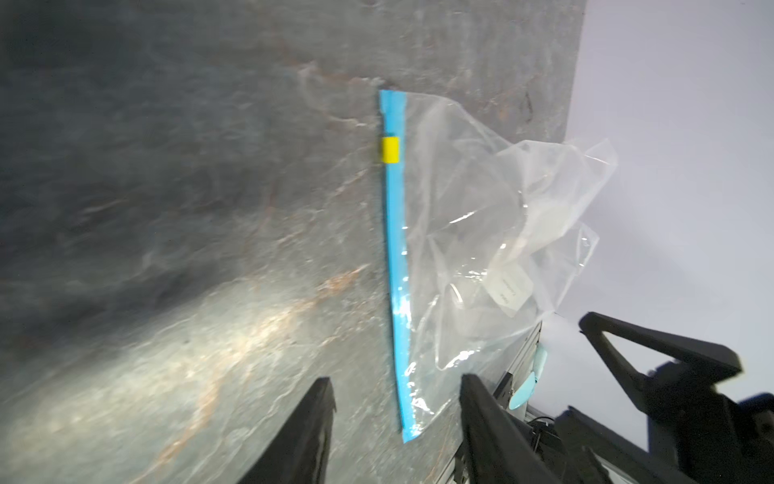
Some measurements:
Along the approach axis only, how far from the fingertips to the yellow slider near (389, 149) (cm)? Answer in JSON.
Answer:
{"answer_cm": 10.3}
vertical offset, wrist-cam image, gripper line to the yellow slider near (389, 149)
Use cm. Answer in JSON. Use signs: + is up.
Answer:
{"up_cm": 5.9}
